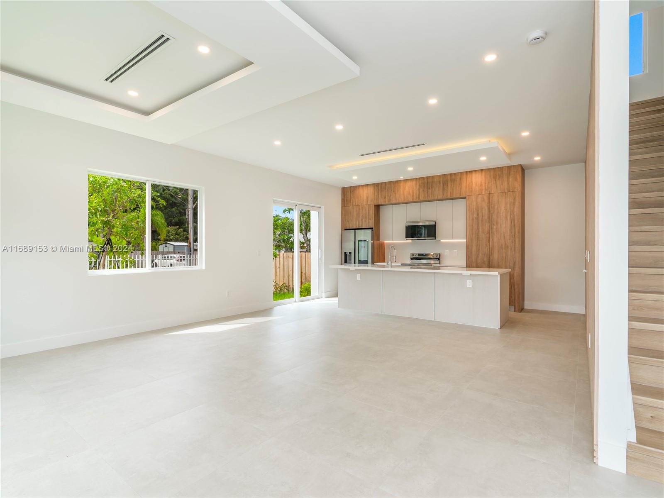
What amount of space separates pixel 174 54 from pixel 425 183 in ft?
19.4

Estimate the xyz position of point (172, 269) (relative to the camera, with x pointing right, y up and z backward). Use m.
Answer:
(-2.69, -0.35, -5.61)

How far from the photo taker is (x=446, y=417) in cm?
248

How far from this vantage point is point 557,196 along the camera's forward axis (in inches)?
272

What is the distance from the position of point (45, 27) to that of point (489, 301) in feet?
19.9

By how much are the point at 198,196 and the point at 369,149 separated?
323cm

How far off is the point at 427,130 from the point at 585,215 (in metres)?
3.08

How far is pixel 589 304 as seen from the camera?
358cm

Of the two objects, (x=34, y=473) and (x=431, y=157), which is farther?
(x=431, y=157)

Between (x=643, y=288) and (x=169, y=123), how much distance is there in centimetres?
533

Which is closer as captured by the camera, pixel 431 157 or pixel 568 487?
pixel 568 487

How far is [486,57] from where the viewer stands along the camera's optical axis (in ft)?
9.93

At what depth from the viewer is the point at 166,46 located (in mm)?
2900

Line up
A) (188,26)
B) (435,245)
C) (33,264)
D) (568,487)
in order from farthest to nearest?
(435,245) → (33,264) → (188,26) → (568,487)

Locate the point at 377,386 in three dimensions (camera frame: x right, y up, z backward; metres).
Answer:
(0.41, -1.25, -3.03)

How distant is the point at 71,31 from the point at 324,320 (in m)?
4.83

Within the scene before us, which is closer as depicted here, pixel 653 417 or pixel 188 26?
pixel 653 417

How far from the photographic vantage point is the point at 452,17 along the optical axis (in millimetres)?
2482

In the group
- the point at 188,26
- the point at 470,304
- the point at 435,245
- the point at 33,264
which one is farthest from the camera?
the point at 435,245

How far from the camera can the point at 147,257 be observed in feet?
17.5

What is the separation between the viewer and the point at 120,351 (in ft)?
13.6

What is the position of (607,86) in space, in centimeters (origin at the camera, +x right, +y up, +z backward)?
(158, 93, -191)

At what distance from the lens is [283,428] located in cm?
234
